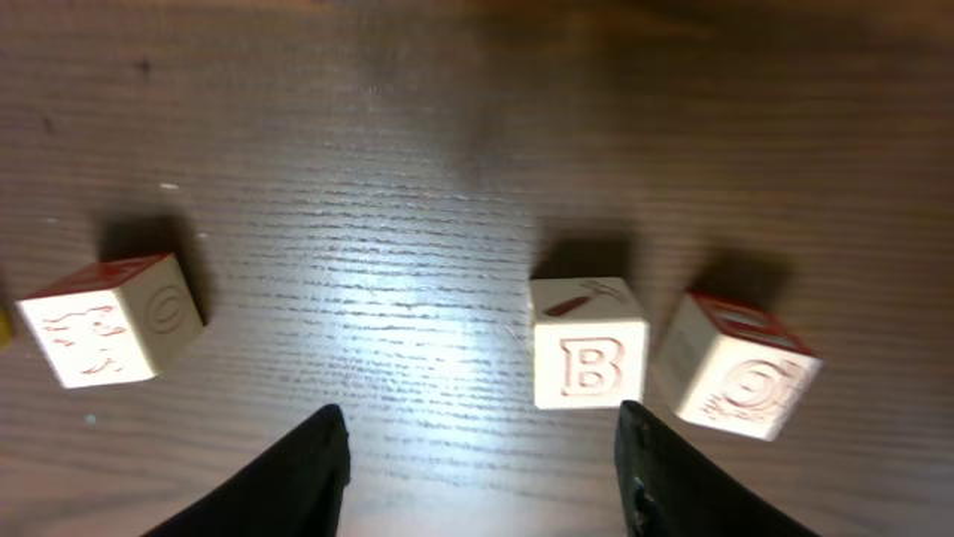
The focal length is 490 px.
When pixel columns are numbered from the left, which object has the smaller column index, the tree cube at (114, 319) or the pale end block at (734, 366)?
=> The tree cube
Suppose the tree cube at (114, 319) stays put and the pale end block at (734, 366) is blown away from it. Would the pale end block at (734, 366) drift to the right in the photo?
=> Yes
